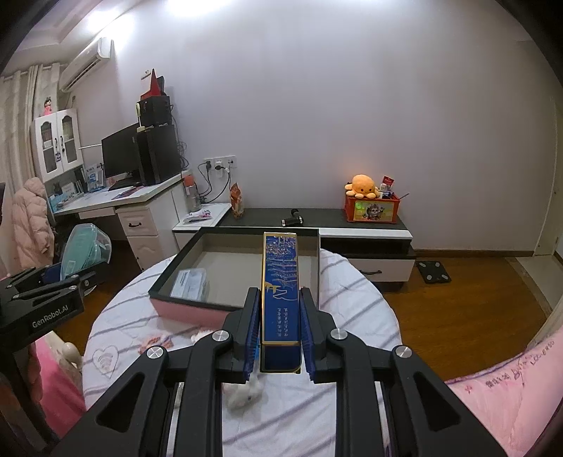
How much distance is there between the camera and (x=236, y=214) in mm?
1395

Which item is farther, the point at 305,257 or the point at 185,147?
the point at 185,147

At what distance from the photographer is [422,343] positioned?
0.88 meters

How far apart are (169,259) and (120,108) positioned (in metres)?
1.76

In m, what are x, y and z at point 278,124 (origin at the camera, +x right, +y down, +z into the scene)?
(0.005, -0.737, 1.232)

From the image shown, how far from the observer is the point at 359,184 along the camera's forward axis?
1169 millimetres

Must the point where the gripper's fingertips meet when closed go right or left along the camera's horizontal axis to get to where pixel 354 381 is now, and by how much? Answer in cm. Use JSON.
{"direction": "right", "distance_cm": 2.1}

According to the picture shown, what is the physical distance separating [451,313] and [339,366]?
4.902ft

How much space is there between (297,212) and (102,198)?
1429mm

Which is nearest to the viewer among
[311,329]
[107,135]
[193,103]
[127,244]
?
[311,329]

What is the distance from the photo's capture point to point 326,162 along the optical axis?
4.320 feet

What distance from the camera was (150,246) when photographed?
1.20 metres

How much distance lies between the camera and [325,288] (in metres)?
0.38

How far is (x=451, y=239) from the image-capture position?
1.42 meters

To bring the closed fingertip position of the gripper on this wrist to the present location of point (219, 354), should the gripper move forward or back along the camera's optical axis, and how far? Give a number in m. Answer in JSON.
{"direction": "back", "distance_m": 0.061}

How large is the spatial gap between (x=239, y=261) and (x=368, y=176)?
3.909 ft

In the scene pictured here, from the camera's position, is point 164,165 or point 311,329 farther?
point 164,165

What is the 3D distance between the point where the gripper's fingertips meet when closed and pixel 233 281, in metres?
0.30

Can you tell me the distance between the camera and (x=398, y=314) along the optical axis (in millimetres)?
1087

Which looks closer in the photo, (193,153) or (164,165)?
(164,165)

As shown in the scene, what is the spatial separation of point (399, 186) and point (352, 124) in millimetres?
535

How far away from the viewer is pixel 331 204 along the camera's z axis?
1.45 metres

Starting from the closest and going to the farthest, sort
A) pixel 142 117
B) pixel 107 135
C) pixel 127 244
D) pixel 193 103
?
pixel 142 117, pixel 193 103, pixel 107 135, pixel 127 244

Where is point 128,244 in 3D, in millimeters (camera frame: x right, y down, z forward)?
(-1655, 44, 2009)

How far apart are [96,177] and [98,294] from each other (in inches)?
44.81

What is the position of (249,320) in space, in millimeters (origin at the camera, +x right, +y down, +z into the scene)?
(-11, 33, 85)

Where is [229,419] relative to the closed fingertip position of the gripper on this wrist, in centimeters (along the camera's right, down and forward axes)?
(-5.8, 17.8, 6.0)
